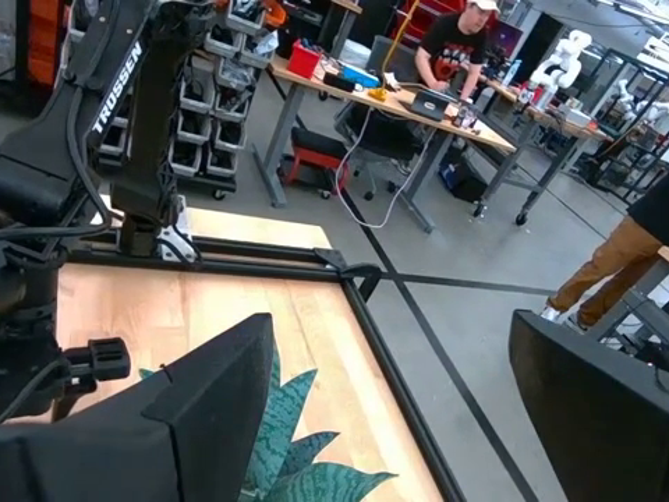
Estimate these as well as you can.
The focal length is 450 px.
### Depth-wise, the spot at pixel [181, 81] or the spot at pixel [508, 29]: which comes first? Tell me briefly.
The spot at pixel [181, 81] is closer to the camera.

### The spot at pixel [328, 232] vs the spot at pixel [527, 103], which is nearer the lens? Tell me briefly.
That would be the spot at pixel [328, 232].

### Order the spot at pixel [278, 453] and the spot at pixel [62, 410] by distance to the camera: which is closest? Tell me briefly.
The spot at pixel [278, 453] is in front.

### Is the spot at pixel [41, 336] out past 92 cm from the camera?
no

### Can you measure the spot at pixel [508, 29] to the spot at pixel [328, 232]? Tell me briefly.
It's about 314.4 cm.

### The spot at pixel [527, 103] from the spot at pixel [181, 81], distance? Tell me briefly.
My estimate is 349.5 cm.

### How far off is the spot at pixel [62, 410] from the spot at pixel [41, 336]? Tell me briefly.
About 9.9 cm, straight-line.

